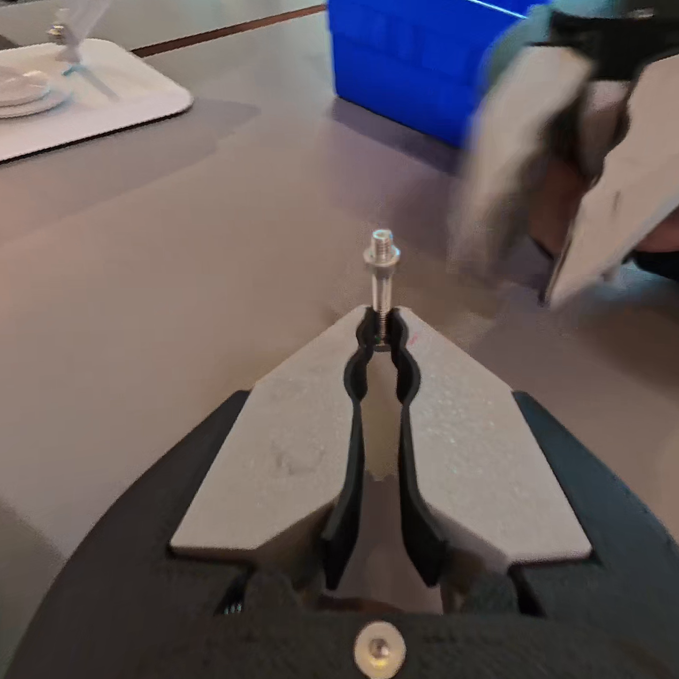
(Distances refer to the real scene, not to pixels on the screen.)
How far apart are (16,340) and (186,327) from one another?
0.075m

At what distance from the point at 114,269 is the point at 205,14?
42.7 cm

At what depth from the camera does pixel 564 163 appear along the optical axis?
172mm

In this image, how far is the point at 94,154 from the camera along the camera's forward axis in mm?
328

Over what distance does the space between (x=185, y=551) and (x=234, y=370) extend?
0.504 ft

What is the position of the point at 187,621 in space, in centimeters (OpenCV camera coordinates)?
(-1.9, 3.7, 5.7)

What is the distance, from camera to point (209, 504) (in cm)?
7.3

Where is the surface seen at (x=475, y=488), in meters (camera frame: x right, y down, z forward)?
(0.024, 0.026, 0.071)

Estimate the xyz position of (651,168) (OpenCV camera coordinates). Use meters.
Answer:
(0.083, -0.045, 0.107)

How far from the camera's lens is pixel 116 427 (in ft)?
0.642

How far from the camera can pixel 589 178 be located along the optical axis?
0.550ft

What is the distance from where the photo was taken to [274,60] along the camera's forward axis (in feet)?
1.498

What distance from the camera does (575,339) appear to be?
23.7 centimetres

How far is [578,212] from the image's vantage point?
0.108 m

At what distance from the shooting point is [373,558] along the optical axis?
163 mm

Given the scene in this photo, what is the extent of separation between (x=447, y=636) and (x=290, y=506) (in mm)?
31
